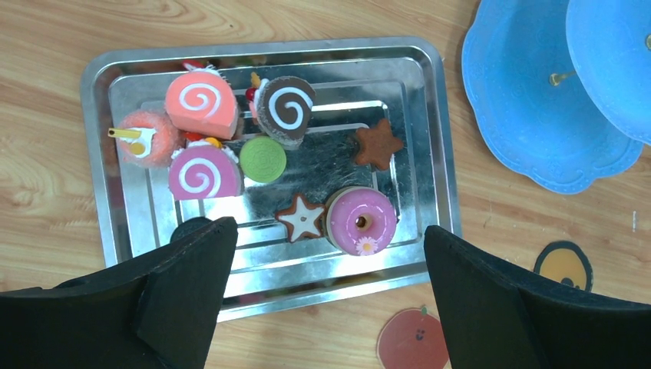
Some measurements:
(1) Please report the offset of the green disc from the fingertips as a signed x, y, z triple in m along the camera axes x forward, y left, z up.
Solution: (0.169, 0.064, 0.046)
(2) To reach the pink doughnut, what x, y, z offset in m should be added to the fingertip position? Axes are the camera's: x forward, y left, z up.
Solution: (0.200, -0.032, -0.017)
(3) Estimate the position of the brown swirl roll with respect to the gripper's fingertips: three numbers x, y, z in m, camera axes x forward, y left, z up.
Solution: (0.148, 0.039, 0.088)
